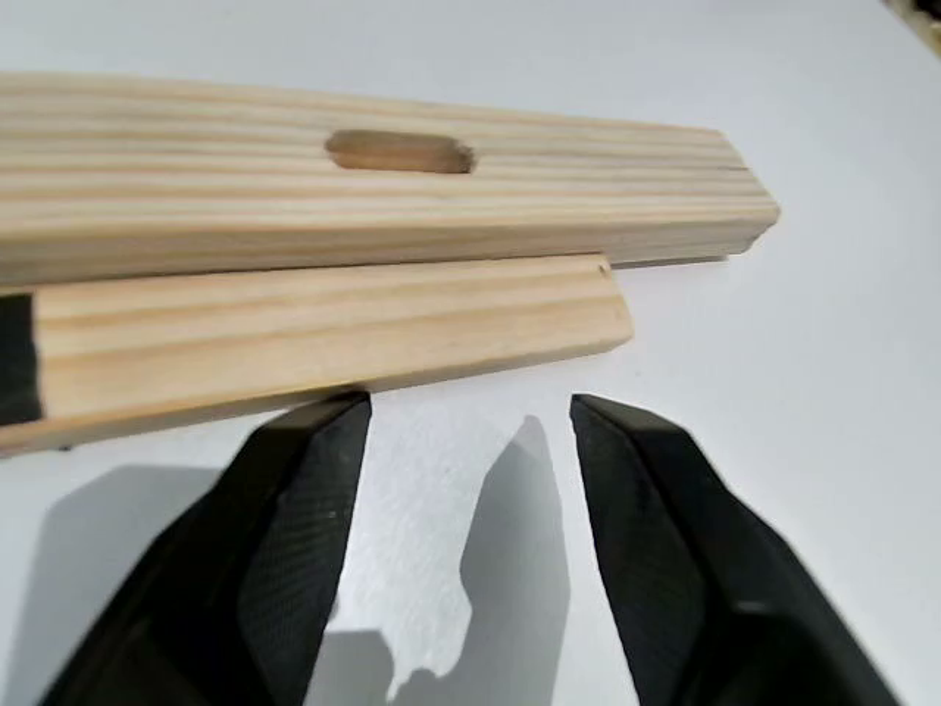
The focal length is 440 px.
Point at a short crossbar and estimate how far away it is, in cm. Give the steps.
Position in the image: (325, 331)
Opposite edges: (38, 370), (611, 269)
Apparent span = sqrt((611 - 38)**2 + (370 - 269)**2) = 582 px
Actual span ~ 13.3 cm
Depth = focal length * actual span / apparent span = 440 * 13.3 / 582 = 10.1 cm
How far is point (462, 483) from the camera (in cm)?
10.8
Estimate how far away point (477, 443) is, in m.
0.11
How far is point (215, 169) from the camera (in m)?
0.09
